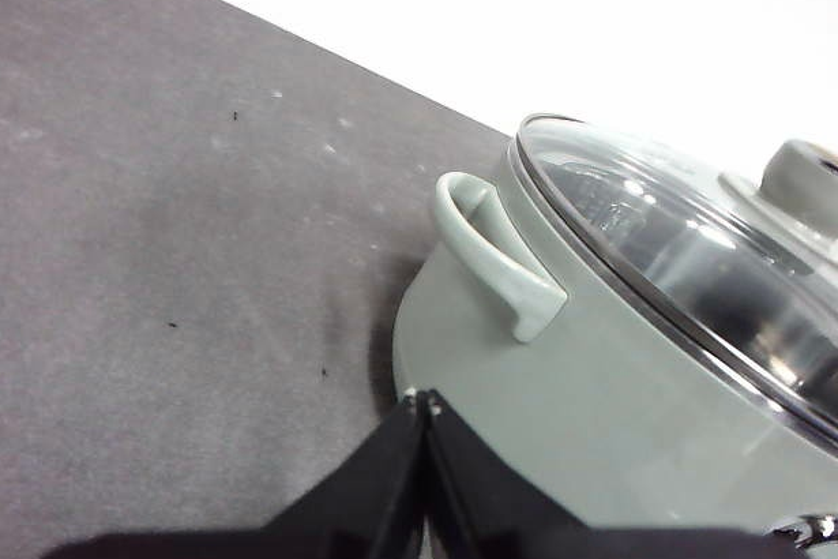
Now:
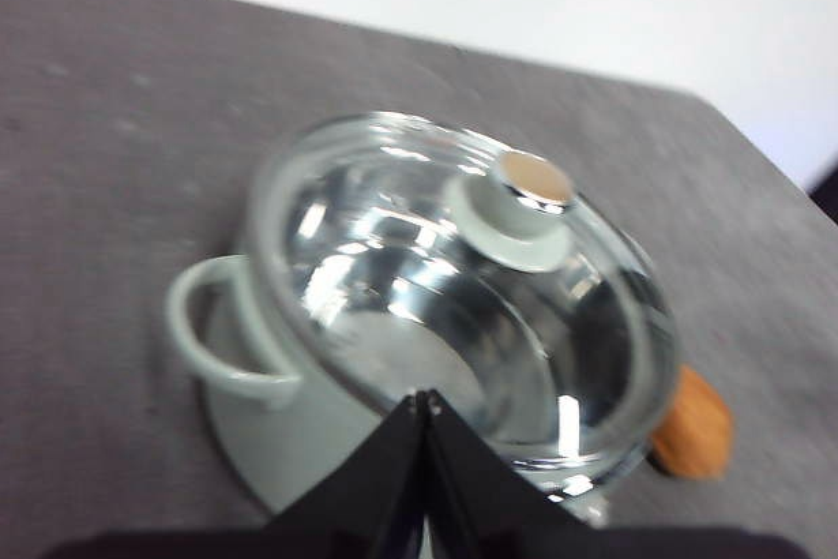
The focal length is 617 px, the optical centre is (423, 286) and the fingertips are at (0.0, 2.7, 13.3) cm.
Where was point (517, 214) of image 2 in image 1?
[829, 192]
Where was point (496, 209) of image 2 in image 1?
[798, 189]
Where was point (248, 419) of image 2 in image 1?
[477, 355]
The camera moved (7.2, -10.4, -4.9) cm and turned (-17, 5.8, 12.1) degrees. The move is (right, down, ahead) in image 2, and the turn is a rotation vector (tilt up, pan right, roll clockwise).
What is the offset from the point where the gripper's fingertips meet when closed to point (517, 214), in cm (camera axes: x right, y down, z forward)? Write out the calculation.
Same point in image 1: (829, 192)
Lens distortion: small
With the camera's turn undone = (829, 192) rotated by (17, -5.8, -12.1) degrees = (735, -82)
Disparity in y = -82 − 214 = -296 px
Pixels from centre = -82 − 286 = -368 px
Depth = (focal length × move down − pixels from centre × move ahead) ÷ disparity = (617 × (-10.4) − (-368) × (-4.9)) ÷ (-296) = (-6416.8 − 1803.2) ÷ (-296) = -8220 ÷ (-296) = 27.8 cm
Right of the camera = (x − centre x) × depth ÷ focal length = (517 − 423) × 27.8 ÷ 617 = 4.2 cm
Down from the camera = (y − centre y) × depth ÷ focal length = (214 − 286) × 27.8 ÷ 617 = -3.2 cm
From the fingertips = (right, down, depth) − fingertips = (4.2, -3.2, 27.8) − (0.0, 2.7, 13.3) = (4.2, -5.9, 14.5) cm
Between the fingers? no
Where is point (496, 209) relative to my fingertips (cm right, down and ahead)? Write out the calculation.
Same point in image 1: (798, 189)
Lens distortion: small
With the camera's turn undone = (798, 189) rotated by (17, -5.8, -12.1) degrees = (705, -80)
Disparity in y = -80 − 209 = -289 px
Pixels from centre = -80 − 286 = -366 px
Depth = (focal length × move down − pixels from centre × move ahead) ÷ disparity = (617 × (-10.4) − (-366) × (-4.9)) ÷ (-289) = (-6416.8 − 1793.4) ÷ (-289) = -8210.2 ÷ (-289) = 28.4 cm
Right of the camera = (x − centre x) × depth ÷ focal length = (496 − 423) × 28.4 ÷ 617 = 3.4 cm
Down from the camera = (y − centre y) × depth ÷ focal length = (209 − 286) × 28.4 ÷ 617 = -3.5 cm
From the fingertips = (right, down, depth) − fingertips = (3.4, -3.5, 28.4) − (0.0, 2.7, 13.3) = (3.4, -6.2, 15.1) cm
Between the fingers? no
